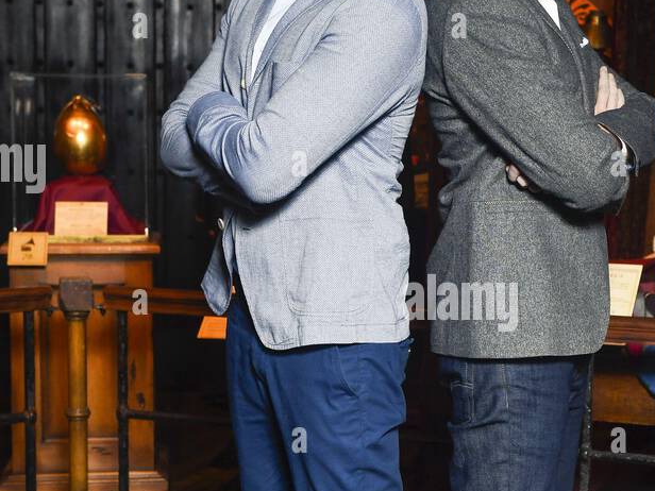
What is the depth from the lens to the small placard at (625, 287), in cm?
371.9
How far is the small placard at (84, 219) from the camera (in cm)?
472.3
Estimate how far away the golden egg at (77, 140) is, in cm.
484.0
